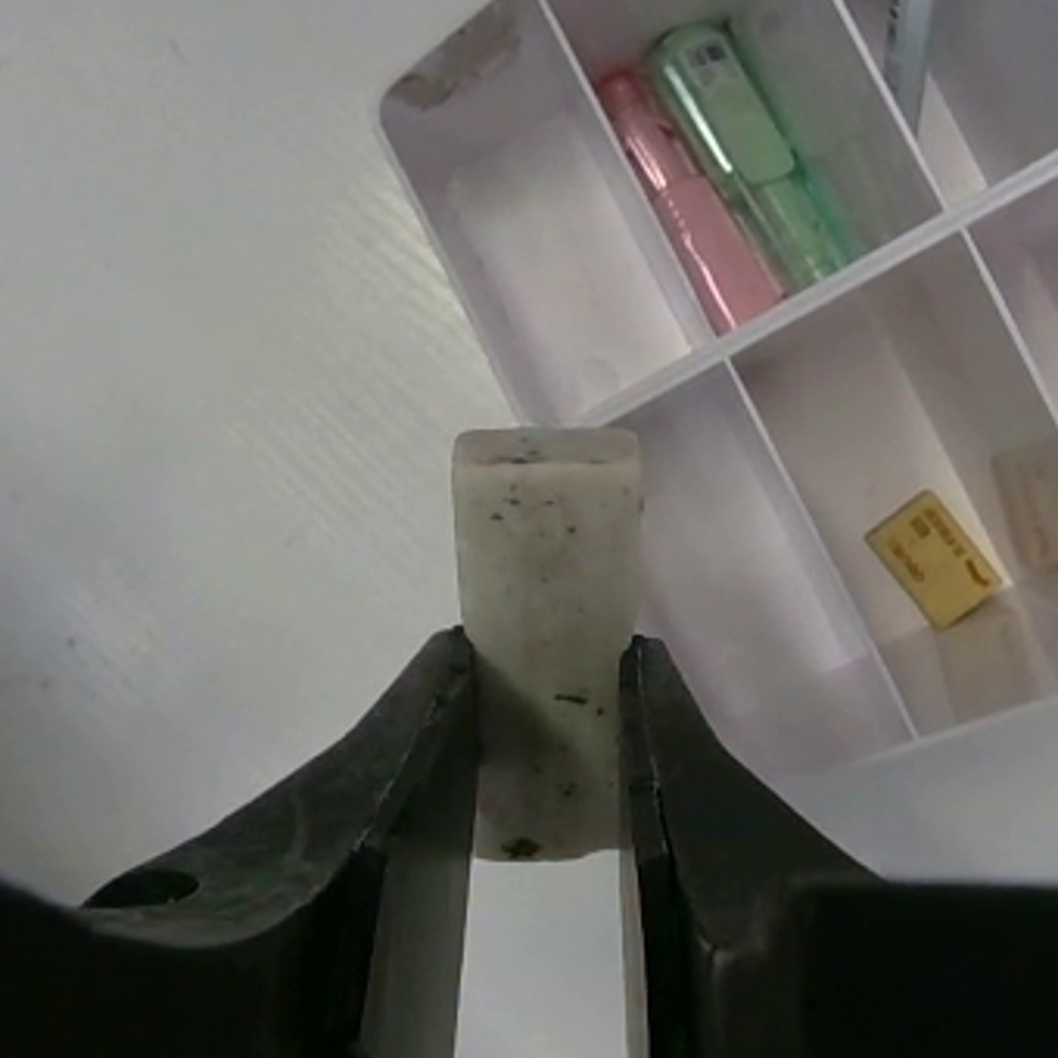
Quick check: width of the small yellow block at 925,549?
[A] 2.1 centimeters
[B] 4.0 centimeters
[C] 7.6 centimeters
[A]

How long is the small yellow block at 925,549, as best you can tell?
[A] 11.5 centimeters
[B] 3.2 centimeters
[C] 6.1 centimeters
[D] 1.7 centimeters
[B]

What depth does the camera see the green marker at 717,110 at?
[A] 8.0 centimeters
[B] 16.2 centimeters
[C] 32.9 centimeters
[C]

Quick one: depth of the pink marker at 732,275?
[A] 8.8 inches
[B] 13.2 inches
[B]

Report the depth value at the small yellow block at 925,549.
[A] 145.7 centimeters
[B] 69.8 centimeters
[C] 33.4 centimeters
[C]

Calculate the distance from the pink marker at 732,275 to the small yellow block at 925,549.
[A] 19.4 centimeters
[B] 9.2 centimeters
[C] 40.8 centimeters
[B]

